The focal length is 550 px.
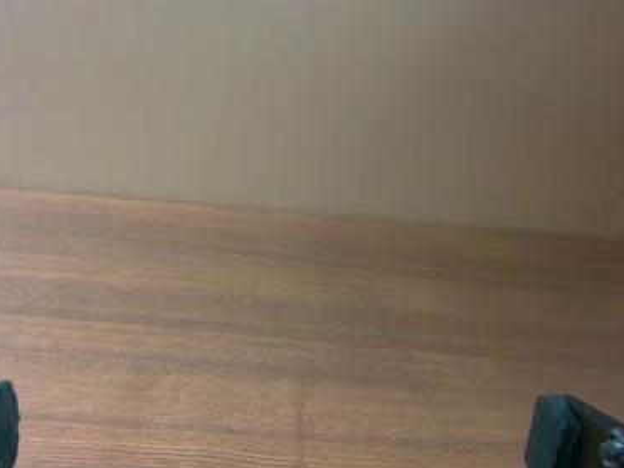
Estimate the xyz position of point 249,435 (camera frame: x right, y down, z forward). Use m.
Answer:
(-0.039, 0.123, 0.335)

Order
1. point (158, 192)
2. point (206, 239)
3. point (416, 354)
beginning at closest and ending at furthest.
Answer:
1. point (416, 354)
2. point (206, 239)
3. point (158, 192)

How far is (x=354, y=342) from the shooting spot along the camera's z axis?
434 millimetres

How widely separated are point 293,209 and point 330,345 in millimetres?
250

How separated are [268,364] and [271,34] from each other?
0.342m

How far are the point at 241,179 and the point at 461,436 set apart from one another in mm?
370

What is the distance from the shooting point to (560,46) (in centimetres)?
60.3

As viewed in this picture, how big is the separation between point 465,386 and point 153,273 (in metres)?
0.273

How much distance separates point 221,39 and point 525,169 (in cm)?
38.5

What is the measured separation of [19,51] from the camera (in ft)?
1.749

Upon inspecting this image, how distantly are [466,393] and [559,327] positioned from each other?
0.500ft

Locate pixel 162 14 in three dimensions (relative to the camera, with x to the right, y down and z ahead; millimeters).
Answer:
(-151, -222, 536)

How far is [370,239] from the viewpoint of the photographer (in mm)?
605

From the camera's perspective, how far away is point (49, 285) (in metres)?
0.439

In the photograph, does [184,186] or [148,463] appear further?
[184,186]

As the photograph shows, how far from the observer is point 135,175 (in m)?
0.604

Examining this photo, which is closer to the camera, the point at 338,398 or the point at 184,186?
the point at 338,398

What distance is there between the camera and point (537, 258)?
0.625m

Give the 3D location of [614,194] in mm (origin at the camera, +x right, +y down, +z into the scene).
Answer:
(375, -50, 694)

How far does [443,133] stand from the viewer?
0.630 metres

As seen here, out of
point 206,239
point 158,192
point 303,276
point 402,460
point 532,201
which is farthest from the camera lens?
point 532,201

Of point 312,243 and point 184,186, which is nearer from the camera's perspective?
point 312,243

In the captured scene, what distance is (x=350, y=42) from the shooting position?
1.877 ft
